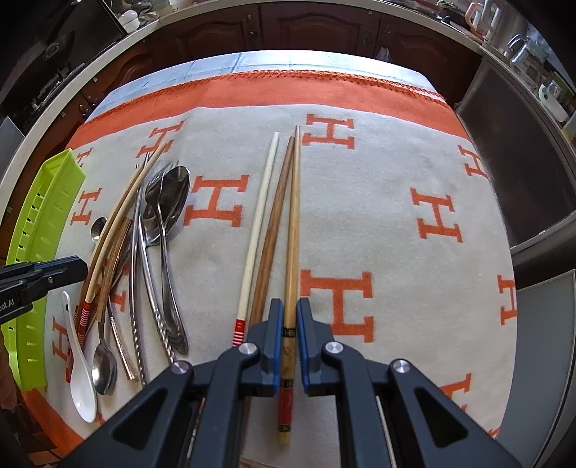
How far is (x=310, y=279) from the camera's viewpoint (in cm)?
13.4

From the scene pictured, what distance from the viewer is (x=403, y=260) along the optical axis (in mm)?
136

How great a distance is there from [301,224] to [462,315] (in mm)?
138

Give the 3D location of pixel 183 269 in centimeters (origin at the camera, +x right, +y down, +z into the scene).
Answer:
(-7.2, 1.5, 13.7)

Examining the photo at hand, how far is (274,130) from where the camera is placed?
17.7cm

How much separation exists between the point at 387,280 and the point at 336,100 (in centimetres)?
19.0

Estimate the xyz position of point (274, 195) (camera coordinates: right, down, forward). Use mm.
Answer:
(-10, -38, 154)

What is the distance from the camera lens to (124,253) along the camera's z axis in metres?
0.138

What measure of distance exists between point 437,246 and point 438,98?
0.852ft

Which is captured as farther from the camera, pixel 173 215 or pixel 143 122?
pixel 143 122

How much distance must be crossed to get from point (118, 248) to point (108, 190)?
87 mm

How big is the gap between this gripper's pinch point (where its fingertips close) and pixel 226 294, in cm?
4.1

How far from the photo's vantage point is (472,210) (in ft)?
0.487

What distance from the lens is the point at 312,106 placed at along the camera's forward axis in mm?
189

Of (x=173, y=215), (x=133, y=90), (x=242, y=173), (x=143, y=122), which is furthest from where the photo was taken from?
(x=133, y=90)

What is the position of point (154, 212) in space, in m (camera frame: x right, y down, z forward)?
(-0.099, -0.026, 0.138)

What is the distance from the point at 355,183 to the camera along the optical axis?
15.6cm

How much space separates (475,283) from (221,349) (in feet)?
0.629

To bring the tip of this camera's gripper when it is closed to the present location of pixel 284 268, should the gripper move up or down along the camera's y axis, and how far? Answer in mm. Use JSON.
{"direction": "up", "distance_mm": 24}

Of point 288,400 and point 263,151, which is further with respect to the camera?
point 263,151

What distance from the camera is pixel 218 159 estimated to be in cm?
16.7

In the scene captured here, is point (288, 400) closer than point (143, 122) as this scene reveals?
Yes

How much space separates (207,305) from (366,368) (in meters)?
0.102

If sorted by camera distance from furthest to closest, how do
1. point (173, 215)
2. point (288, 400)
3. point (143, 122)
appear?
1. point (143, 122)
2. point (173, 215)
3. point (288, 400)

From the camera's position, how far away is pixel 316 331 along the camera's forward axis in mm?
91

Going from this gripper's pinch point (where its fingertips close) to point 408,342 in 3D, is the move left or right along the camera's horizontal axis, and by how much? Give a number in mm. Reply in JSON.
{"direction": "right", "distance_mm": 75}

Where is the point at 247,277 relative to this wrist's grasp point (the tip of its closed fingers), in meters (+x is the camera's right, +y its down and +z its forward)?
(-0.027, -0.018, 0.004)
